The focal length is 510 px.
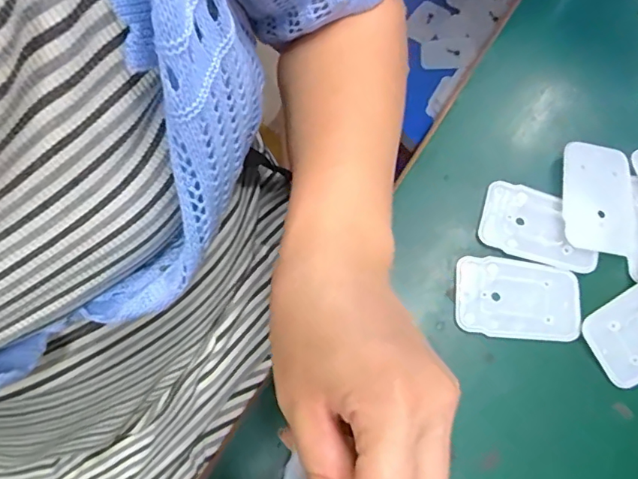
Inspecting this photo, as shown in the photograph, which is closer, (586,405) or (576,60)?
(586,405)

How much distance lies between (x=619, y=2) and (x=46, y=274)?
1.356 ft

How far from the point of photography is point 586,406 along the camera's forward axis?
282mm

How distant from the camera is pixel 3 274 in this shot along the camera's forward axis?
0.643 ft

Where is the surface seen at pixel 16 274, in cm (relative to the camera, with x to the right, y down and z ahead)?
(-11.8, 1.4, 19.9)

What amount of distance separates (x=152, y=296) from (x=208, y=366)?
0.137 m

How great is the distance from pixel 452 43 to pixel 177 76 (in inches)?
24.63

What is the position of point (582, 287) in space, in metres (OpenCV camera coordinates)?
(0.152, 0.027, 0.294)

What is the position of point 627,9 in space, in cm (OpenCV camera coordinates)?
(22.3, -16.6, 36.8)

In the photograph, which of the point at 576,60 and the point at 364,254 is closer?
the point at 364,254

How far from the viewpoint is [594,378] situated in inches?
10.98

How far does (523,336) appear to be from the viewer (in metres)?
0.283

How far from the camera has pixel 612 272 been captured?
29.6cm

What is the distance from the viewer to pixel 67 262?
0.211m

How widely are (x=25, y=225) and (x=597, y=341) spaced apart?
284 mm

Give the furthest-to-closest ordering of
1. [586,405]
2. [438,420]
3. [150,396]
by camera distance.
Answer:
[150,396] > [586,405] > [438,420]

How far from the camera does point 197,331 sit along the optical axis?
348mm

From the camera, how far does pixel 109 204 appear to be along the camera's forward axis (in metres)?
0.208

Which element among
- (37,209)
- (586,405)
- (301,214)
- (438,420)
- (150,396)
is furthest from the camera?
(150,396)

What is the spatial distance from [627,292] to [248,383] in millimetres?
250

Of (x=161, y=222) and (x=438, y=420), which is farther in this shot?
(x=161, y=222)

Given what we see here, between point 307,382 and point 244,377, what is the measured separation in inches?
7.94

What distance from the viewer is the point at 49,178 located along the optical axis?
18.2 cm
